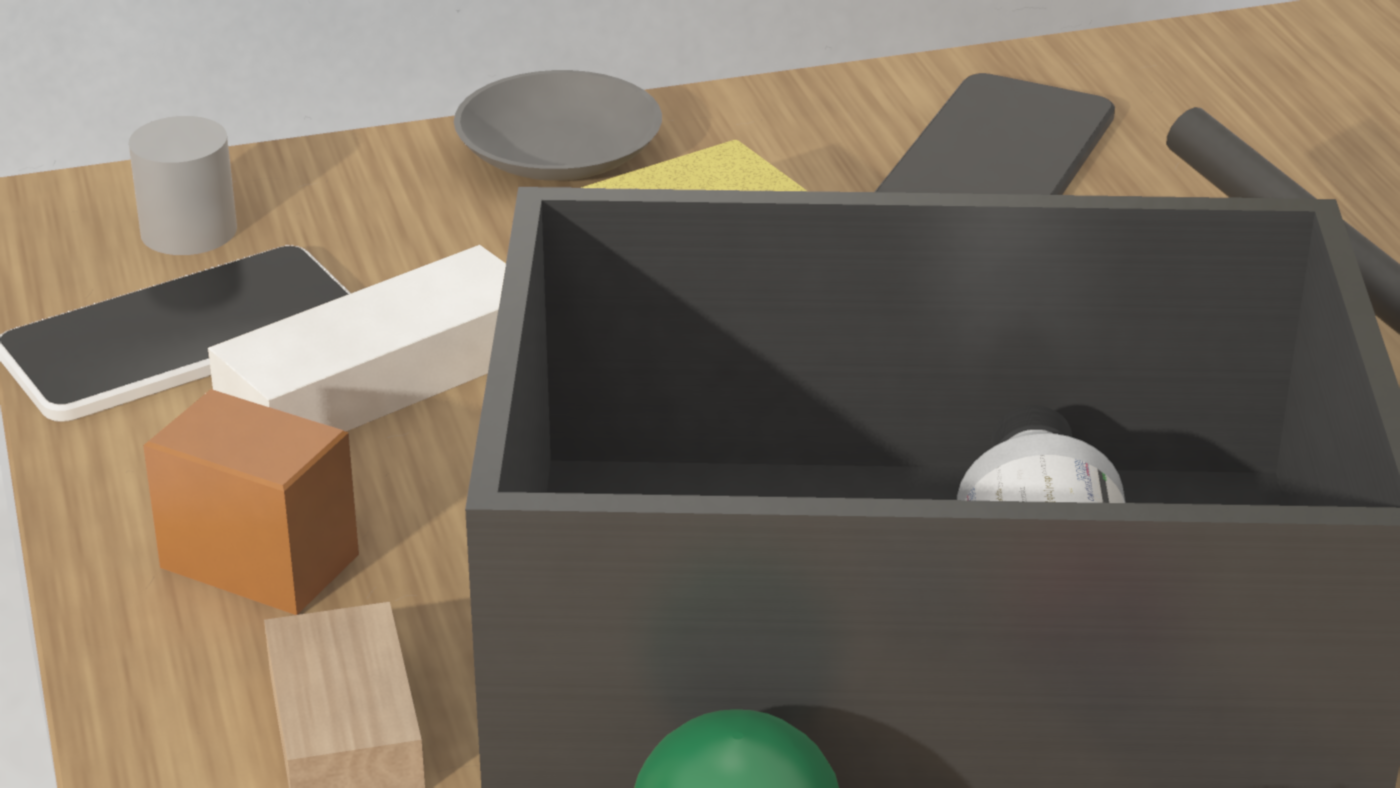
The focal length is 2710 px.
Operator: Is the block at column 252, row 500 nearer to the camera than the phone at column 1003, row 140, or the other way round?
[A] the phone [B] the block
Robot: B
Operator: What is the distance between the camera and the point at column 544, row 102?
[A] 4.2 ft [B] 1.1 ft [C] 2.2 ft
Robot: A
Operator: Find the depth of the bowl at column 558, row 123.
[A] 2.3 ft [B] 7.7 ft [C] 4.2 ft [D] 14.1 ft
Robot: C
